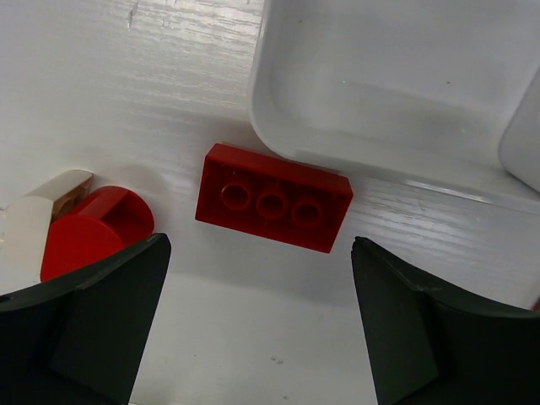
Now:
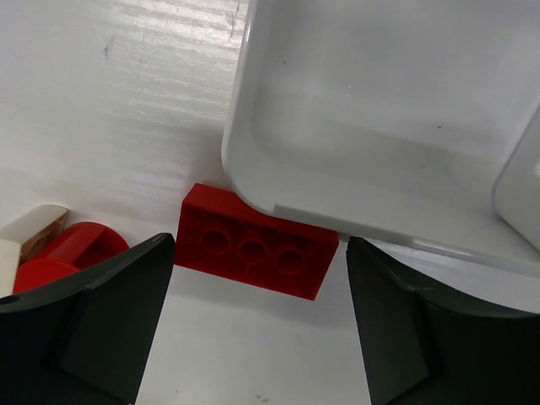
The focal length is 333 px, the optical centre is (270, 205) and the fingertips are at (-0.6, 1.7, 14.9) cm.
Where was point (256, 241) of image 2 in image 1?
[274, 195]
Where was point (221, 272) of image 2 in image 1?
[241, 227]
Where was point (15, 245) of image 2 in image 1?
[49, 202]
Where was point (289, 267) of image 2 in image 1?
[306, 220]
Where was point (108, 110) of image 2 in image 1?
[132, 74]
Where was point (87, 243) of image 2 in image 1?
[112, 203]
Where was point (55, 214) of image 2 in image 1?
[80, 179]
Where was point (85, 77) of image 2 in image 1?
[110, 41]
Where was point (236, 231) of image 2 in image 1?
[256, 186]
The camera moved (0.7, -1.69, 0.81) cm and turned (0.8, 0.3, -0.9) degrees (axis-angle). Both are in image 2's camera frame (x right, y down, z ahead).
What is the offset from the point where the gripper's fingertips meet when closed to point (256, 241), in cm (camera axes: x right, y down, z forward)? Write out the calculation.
Same point in image 1: (274, 195)
Lens distortion: small
Without the rotation = (274, 195) rotated by (-0.8, -0.3, 0.9) degrees = (272, 200)
Parallax in y = 200 - 241 = -41 px
Pixels from centre = 200 - 205 = -5 px
Depth = (focal length * move down - pixels from centre * move ahead) / parallax = (333 * (-1.69) - (-5) * 0.81) / (-41) = (-562.77 - (-4.05)) / (-41) = -558.72 / (-41) = 13.6 cm
Right of the camera = (x - centre x) * depth / focal length = (256 - 270) * 13.6 / 333 = -0.6 cm
Down from the camera = (y - centre y) * depth / focal length = (241 - 205) * 13.6 / 333 = 1.5 cm
Offset = (right, down, depth) - fingertips = (-0.6, 1.5, 13.6) - (-0.6, 1.7, 14.9) = (0.0, -0.2, -1.3) cm
Between the fingers? maybe
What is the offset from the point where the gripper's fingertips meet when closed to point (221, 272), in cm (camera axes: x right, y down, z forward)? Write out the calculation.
Same point in image 1: (241, 227)
Lens distortion: small
Without the rotation = (241, 227) rotated by (-0.8, -0.3, 0.9) degrees = (239, 231)
Parallax in y = 231 - 272 = -41 px
Pixels from centre = 231 - 205 = 26 px
Depth = (focal length * move down - pixels from centre * move ahead) / parallax = (333 * (-1.69) - 26 * 0.81) / (-41) = (-562.77 - 21.06) / (-41) = -583.83 / (-41) = 14.2 cm
Right of the camera = (x - centre x) * depth / focal length = (221 - 270) * 14.2 / 333 = -2.1 cm
Down from the camera = (y - centre y) * depth / focal length = (272 - 205) * 14.2 / 333 = 2.9 cm
Offset = (right, down, depth) - fingertips = (-2.1, 2.9, 14.2) - (-0.6, 1.7, 14.9) = (-1.5, 1.2, -0.7) cm
Between the fingers? yes
